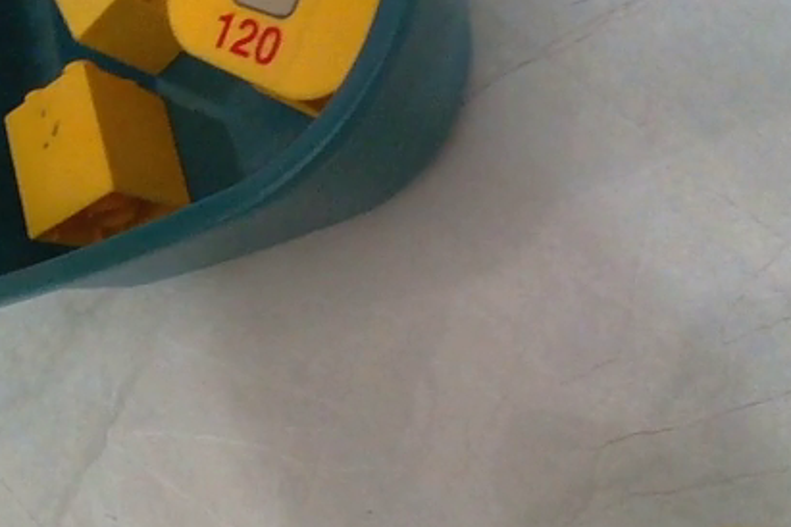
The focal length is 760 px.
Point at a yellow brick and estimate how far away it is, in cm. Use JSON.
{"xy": [91, 139], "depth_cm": 19.5}
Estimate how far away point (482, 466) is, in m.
0.178
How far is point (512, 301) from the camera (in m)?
0.178
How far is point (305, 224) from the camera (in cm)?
17.9
